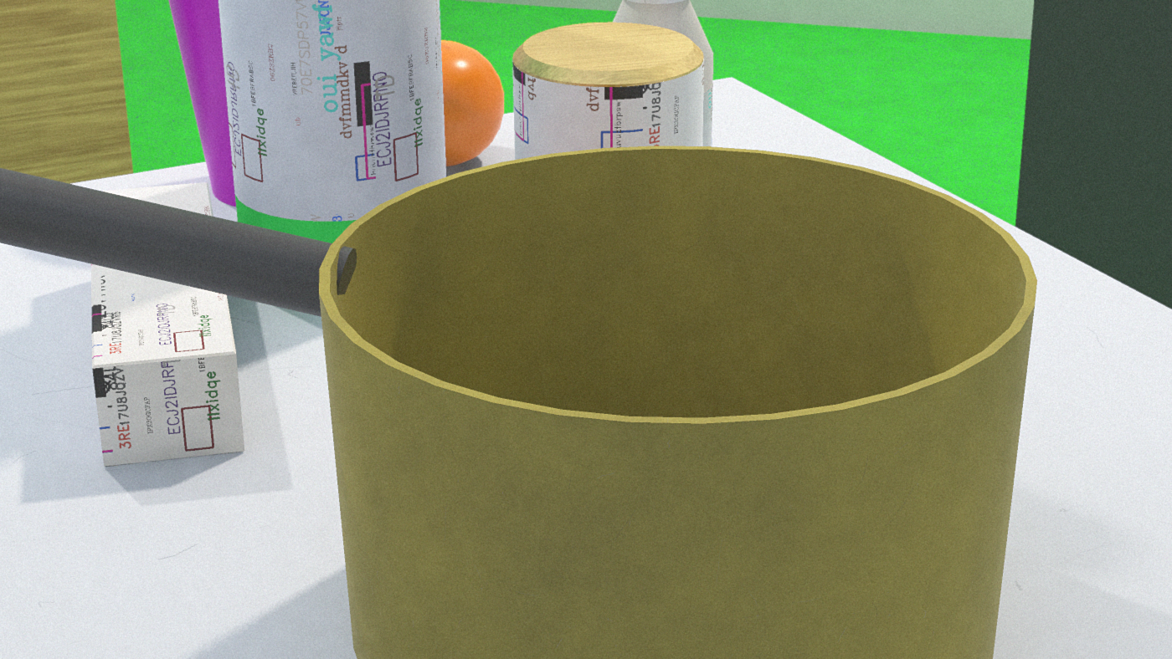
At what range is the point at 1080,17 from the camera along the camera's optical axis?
2.416 metres

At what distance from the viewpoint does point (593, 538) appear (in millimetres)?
500

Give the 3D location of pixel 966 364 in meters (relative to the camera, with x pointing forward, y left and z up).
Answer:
(0.511, -0.095, -0.009)

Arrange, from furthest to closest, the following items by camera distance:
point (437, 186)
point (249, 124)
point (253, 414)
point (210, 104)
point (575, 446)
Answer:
point (210, 104), point (249, 124), point (253, 414), point (437, 186), point (575, 446)

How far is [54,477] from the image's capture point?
70.2 cm

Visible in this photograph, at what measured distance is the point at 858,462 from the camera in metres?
0.498

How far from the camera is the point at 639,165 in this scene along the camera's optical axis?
0.664m

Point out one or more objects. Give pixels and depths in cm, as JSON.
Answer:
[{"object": "pot", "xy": [640, 334], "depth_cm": 68.7}]

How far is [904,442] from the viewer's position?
1.649 ft

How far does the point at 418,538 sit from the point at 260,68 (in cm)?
31.7

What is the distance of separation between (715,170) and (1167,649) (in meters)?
0.205

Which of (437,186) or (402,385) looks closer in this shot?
(402,385)

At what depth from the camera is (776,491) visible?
1.618ft

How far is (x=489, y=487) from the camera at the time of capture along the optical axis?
19.91 inches

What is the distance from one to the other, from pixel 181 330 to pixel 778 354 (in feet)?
0.691

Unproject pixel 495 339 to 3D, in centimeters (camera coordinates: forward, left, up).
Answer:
(66.8, 3.0, -0.3)

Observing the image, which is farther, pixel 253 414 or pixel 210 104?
pixel 210 104

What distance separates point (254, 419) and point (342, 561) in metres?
0.110
